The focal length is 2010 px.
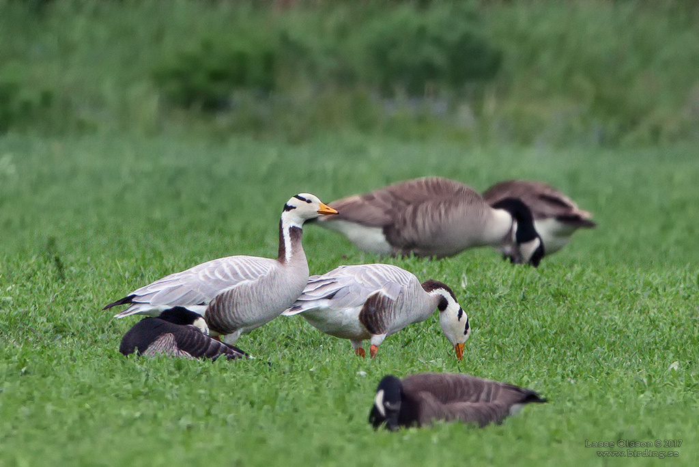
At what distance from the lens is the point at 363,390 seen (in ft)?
49.8

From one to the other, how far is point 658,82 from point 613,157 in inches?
328

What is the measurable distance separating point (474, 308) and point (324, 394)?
7036 mm

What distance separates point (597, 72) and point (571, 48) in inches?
67.9

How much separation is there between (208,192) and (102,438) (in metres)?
23.7

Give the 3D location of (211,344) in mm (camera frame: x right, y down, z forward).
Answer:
(-1142, 917, 16609)

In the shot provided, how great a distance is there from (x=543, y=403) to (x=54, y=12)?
143 ft

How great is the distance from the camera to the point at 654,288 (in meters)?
23.2

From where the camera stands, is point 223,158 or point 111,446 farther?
point 223,158

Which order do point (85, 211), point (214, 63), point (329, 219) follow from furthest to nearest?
point (214, 63) → point (85, 211) → point (329, 219)

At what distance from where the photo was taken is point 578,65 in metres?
53.6

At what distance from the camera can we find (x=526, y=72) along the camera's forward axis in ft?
174

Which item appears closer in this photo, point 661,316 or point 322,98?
point 661,316

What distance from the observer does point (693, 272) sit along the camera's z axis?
84.9ft

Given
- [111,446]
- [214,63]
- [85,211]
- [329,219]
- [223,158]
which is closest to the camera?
[111,446]

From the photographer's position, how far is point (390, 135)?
4950 centimetres

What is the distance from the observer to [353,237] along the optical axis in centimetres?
2719

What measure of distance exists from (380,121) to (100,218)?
1917 centimetres

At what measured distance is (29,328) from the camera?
757 inches

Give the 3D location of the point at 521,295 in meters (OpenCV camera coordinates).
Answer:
(1.91, 0.69, 22.23)

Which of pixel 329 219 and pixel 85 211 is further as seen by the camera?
pixel 85 211

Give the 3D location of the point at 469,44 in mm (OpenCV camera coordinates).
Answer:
(3108, -4869, 51844)

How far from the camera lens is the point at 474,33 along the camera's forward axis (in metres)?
52.2
